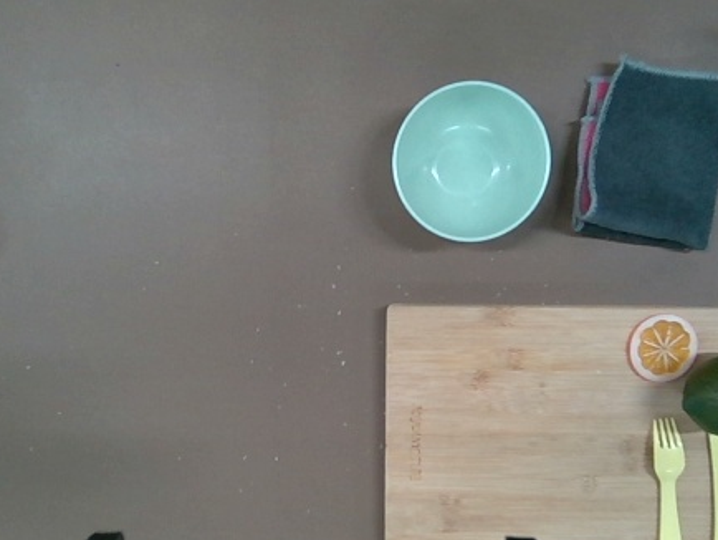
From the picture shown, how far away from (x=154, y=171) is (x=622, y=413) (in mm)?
456

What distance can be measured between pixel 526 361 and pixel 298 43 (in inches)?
13.02

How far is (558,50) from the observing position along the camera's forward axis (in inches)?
21.25

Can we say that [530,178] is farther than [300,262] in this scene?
No

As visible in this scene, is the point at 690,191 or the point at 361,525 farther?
the point at 361,525

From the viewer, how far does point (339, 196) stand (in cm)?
55.7

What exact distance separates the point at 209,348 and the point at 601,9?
1.439 ft

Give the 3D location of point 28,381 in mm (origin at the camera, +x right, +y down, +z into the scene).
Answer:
(-305, 103, 583)

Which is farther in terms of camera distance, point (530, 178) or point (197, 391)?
point (197, 391)

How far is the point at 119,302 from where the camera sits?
574mm

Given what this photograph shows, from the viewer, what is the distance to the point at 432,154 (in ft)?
1.75

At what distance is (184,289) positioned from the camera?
57.0cm

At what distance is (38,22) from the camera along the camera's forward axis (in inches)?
22.12

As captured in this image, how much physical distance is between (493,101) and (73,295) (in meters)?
0.40

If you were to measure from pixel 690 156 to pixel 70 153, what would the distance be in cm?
52.3

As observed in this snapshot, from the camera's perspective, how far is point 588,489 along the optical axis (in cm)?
54.9

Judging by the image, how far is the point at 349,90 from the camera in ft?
1.81

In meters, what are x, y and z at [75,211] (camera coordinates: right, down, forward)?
(-0.251, -0.051, 0.571)

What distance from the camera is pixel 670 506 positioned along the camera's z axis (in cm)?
54.1

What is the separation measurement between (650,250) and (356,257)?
0.827 feet

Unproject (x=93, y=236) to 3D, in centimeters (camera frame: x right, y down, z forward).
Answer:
(-23.5, -3.0, 57.1)
